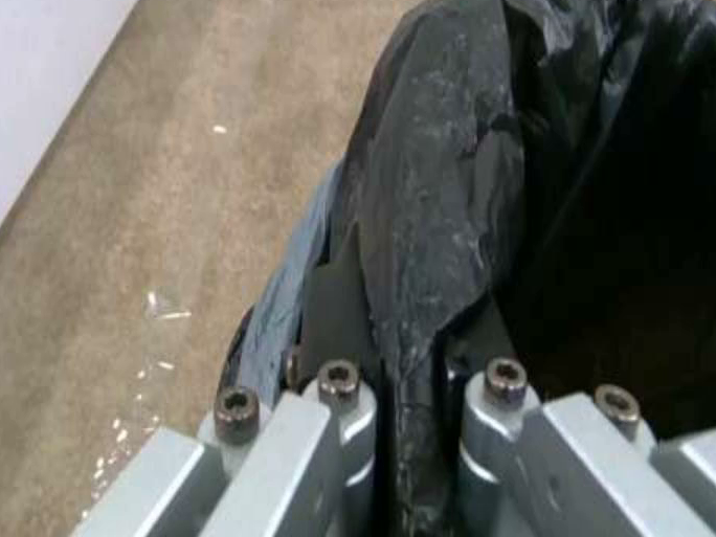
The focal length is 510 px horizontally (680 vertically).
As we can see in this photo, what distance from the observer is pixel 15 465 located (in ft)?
1.484

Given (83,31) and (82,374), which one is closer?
(82,374)

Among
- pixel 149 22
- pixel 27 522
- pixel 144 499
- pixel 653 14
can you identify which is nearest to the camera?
pixel 144 499

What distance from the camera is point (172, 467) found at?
0.255ft

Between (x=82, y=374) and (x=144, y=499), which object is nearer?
(x=144, y=499)

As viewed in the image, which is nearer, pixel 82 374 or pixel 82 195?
pixel 82 374

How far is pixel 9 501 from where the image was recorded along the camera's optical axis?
0.436m

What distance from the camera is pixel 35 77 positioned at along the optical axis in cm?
61.2

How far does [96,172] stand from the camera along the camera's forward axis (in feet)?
2.137

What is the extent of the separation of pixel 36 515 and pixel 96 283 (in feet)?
0.647

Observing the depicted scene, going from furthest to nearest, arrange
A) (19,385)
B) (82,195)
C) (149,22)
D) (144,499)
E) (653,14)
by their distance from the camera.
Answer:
1. (149,22)
2. (82,195)
3. (19,385)
4. (653,14)
5. (144,499)

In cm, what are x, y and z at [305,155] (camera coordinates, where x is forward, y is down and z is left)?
(68.1, -11.4, 7.2)

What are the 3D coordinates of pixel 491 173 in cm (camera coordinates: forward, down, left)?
(12.1, -1.7, -3.1)

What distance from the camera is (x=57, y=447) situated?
46.3 cm

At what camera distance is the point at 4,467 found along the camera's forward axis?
1.479 feet

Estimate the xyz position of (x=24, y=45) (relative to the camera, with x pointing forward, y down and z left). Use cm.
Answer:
(59.1, -20.1, 40.1)

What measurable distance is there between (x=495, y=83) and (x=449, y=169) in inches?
1.09

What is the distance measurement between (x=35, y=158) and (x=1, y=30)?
119mm

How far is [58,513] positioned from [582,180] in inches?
18.25

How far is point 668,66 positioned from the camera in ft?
0.550

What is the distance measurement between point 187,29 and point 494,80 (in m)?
0.810

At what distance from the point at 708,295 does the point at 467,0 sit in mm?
135

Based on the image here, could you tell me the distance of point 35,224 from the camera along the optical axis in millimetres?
600
